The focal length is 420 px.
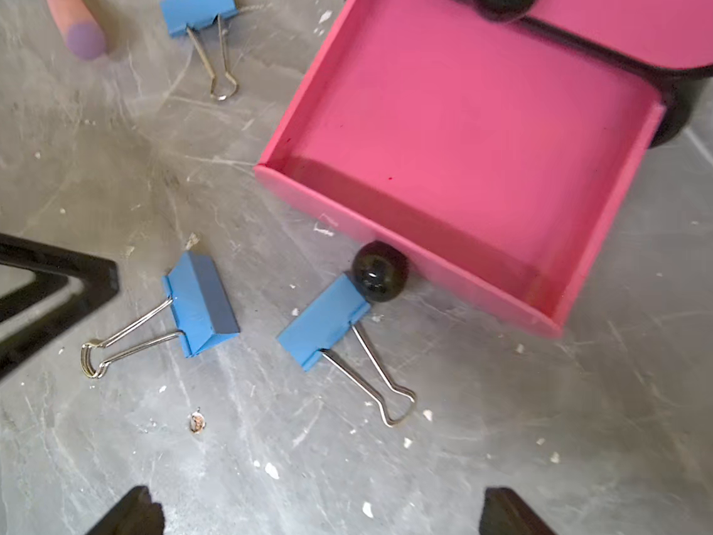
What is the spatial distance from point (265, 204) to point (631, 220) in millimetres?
212

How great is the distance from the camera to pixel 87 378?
9.68 inches

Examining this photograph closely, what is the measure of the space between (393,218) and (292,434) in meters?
0.129

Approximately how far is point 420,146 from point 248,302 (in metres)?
0.135

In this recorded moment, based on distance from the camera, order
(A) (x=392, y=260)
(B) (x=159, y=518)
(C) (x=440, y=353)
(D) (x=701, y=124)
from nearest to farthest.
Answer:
(B) (x=159, y=518) < (A) (x=392, y=260) < (C) (x=440, y=353) < (D) (x=701, y=124)

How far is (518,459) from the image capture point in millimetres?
229

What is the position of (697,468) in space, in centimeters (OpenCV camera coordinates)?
(16.5, 9.2, 22.6)

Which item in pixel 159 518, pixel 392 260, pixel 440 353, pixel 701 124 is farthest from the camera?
pixel 701 124

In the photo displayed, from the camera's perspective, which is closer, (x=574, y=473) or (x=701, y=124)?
(x=574, y=473)

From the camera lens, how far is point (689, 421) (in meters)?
0.231

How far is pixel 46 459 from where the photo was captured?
23.5cm

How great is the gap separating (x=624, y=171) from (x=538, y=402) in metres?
0.115

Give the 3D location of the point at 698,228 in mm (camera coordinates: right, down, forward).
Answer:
(185, -20, 254)

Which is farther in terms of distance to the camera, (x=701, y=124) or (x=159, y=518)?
(x=701, y=124)

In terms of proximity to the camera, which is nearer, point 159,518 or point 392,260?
point 159,518

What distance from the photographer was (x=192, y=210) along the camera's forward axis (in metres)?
0.269

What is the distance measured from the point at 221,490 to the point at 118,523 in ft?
0.567

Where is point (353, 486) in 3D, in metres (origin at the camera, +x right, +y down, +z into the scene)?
(-0.003, 0.109, 0.228)

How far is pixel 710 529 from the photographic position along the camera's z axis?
22.0 cm

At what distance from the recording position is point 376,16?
0.878 ft

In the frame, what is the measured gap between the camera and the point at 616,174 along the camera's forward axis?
222 millimetres

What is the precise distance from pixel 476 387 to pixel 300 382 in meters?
0.096

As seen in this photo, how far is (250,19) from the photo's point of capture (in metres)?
0.301
